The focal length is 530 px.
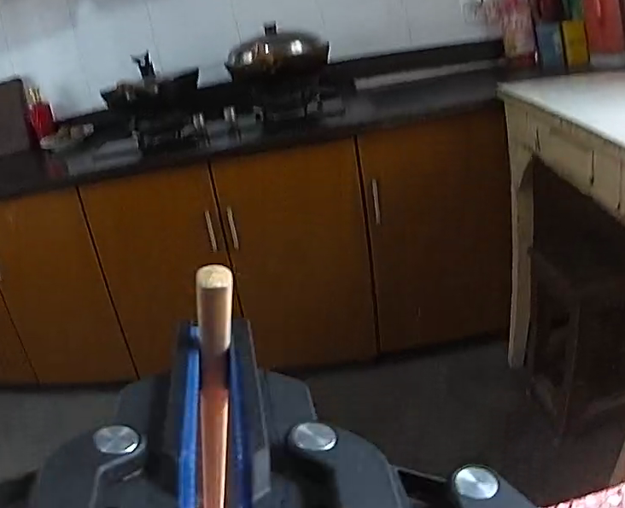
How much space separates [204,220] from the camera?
1377 millimetres

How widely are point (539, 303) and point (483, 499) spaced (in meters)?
1.324

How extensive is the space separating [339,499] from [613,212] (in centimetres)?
85.6

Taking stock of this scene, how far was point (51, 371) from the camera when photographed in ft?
5.246

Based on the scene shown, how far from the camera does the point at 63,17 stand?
1641mm

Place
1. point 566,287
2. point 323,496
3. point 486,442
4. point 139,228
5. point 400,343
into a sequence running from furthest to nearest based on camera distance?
point 400,343 → point 139,228 → point 486,442 → point 566,287 → point 323,496

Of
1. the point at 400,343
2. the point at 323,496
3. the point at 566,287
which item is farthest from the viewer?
the point at 400,343

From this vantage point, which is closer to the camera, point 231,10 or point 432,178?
point 432,178

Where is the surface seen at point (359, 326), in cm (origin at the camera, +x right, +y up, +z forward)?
(14.3, -21.3, 154.2)

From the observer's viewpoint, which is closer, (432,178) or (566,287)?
(566,287)

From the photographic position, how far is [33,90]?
1741mm

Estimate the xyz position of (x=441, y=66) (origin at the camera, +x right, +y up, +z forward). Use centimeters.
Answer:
(47.8, 65.1, 175.5)

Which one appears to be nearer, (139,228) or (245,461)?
(245,461)

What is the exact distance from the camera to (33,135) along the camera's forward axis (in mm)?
1746

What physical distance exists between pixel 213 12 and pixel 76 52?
54.1 cm

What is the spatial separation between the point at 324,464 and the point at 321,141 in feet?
4.139

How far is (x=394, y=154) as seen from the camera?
1.319m

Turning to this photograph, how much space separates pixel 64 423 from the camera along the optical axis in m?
1.499

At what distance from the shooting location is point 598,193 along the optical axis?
0.806 metres

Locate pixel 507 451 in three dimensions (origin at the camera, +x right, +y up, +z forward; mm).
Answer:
(501, -489, 1184)

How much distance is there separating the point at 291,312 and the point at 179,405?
4.688 ft

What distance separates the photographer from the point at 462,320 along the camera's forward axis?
5.101ft

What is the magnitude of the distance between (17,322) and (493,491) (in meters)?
1.752
